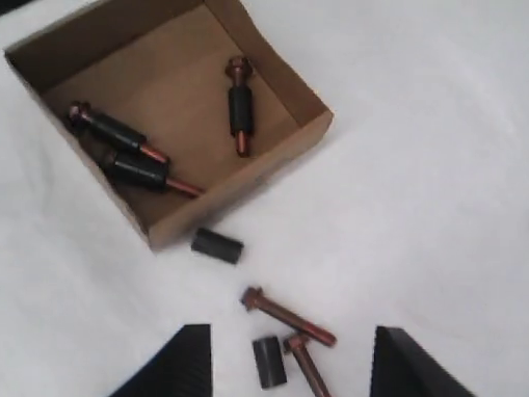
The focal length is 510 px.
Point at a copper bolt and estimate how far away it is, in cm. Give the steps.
Position in the image: (254, 300)
Opposite edges: (243, 294), (334, 335)
Span in pixels = sqrt((334 - 243)^2 + (335 - 294)^2) = 100 px
Actual span ≈ 7.0 cm
Distance = focal length * actual span / span in pixels = 510 * 7.0 / 100 = 35.7 cm
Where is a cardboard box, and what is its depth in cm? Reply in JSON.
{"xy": [146, 59], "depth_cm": 37.3}
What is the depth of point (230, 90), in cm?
36.4
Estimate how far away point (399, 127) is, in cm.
40.6
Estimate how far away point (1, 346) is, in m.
0.318
